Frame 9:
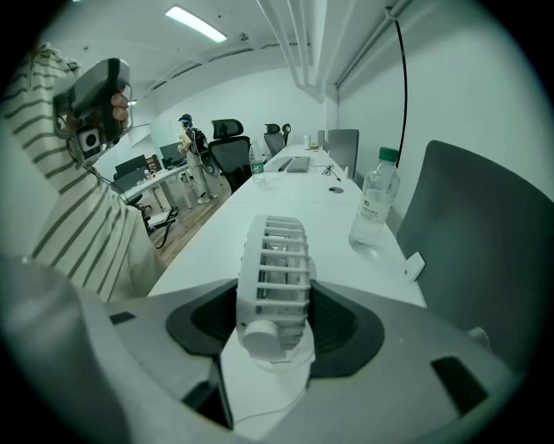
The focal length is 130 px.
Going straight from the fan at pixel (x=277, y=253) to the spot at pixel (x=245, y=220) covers thirty-four centimetres.
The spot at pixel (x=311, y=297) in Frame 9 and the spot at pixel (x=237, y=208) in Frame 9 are forty-five centimetres apart.
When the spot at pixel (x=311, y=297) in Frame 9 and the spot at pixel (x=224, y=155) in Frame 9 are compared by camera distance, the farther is the spot at pixel (x=224, y=155) in Frame 9.
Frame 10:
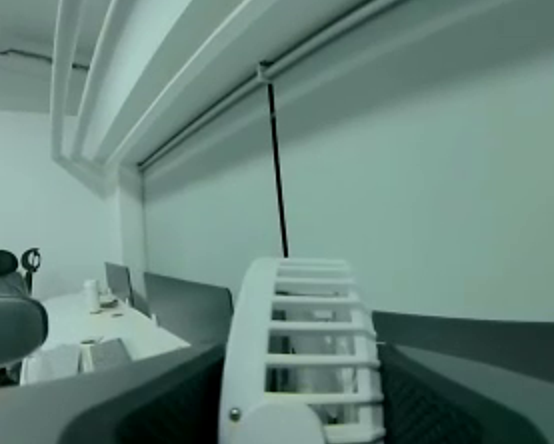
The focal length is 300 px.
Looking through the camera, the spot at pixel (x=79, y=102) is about two hundred ninety-four centimetres away.
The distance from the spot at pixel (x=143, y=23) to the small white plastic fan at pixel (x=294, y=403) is one hundred eighty-eight centimetres.
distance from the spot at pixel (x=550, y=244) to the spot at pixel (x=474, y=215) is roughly seventeen centimetres
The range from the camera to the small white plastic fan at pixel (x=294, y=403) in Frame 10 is seven centimetres.
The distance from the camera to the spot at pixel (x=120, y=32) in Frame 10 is one hundred seven centimetres.
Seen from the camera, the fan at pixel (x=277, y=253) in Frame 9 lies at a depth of nine centimetres.
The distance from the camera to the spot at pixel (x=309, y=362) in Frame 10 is eight centimetres.
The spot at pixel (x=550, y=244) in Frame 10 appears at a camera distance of forty-five centimetres.
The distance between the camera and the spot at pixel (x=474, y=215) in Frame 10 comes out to fifty-seven centimetres.
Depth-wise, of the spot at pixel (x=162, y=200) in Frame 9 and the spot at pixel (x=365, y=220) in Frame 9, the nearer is the spot at pixel (x=365, y=220) in Frame 9.
